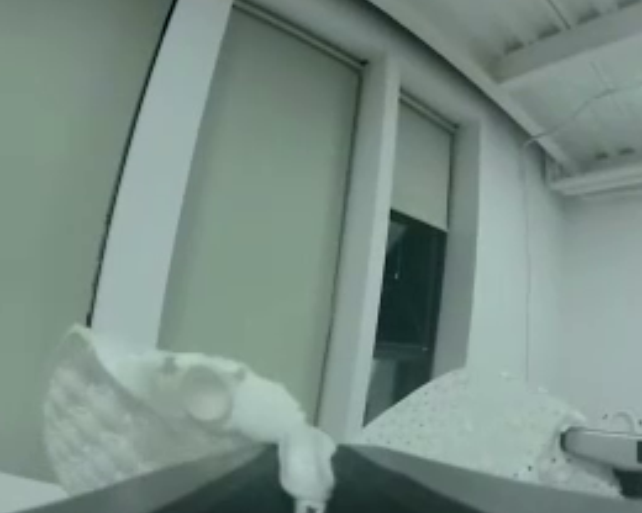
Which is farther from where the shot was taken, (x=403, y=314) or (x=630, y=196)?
(x=630, y=196)

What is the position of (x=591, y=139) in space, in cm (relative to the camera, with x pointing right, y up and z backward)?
(228.4, 100.1, -270.1)

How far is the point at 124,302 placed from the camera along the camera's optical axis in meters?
1.085

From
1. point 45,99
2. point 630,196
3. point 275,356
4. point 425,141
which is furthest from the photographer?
point 630,196

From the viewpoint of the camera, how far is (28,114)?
104.0cm

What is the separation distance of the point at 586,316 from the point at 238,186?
301.6 centimetres

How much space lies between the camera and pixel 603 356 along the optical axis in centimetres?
260.6

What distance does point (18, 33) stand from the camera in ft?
3.308

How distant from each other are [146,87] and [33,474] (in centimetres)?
139.7

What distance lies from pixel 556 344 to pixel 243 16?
3363 mm

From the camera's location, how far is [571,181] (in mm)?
2769

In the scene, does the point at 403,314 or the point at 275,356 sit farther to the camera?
the point at 403,314

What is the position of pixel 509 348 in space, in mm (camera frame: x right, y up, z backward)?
(1305, -634, -2377)

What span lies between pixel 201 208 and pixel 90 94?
599mm

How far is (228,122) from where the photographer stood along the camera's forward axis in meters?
1.484

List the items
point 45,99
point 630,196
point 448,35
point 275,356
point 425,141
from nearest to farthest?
point 45,99, point 275,356, point 448,35, point 425,141, point 630,196

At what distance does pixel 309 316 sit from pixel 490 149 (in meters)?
1.728

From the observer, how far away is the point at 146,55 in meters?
1.304

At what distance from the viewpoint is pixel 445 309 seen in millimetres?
2271

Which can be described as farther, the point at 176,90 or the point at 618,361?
the point at 618,361

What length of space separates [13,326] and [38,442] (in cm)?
40.0

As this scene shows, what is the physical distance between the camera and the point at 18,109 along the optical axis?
1020mm

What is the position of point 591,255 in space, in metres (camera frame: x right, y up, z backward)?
(2.370, 0.022, -2.873)
